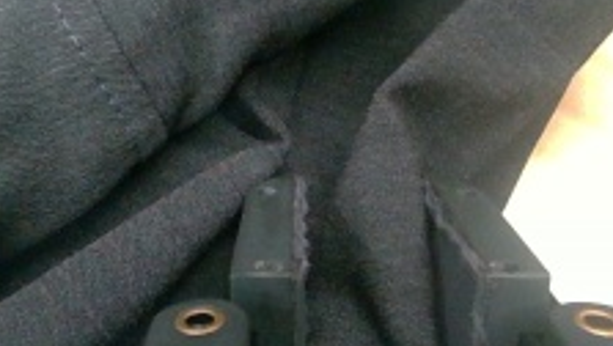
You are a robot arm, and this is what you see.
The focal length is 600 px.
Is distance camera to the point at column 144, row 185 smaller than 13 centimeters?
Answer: Yes.
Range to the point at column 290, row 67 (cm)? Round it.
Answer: 13 centimeters.
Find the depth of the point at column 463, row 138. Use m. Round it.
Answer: 0.11 meters.
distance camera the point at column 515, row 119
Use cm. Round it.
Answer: 11 centimeters.
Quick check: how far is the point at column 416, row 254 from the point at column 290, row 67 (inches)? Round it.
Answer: 2 inches.
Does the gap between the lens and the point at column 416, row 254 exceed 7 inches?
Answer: No.
